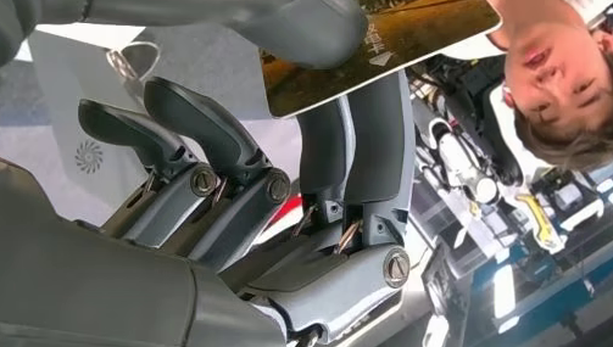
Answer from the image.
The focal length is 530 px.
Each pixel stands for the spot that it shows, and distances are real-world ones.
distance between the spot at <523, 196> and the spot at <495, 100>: 0.34m.
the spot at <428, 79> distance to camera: 1.88m.
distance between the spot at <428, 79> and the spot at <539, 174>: 0.52m.
